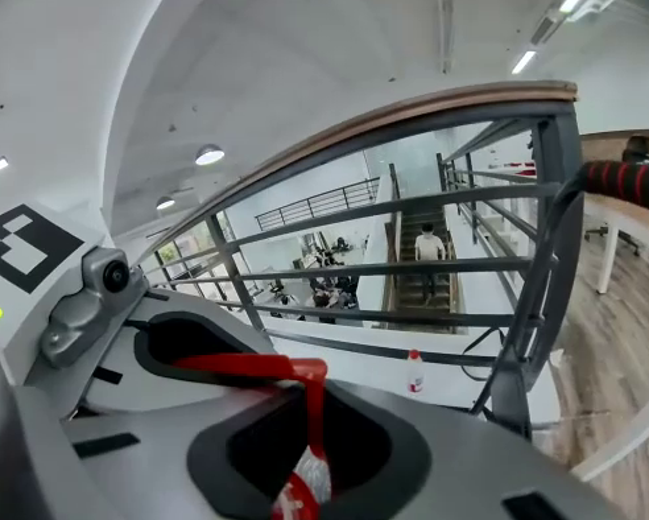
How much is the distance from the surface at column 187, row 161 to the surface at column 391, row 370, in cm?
617.8
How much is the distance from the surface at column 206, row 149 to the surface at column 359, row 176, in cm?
521.6
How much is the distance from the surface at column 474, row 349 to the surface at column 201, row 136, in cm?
576.6
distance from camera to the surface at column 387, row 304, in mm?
4095
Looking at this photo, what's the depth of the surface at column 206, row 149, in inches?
113.4
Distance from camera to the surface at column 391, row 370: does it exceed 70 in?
No
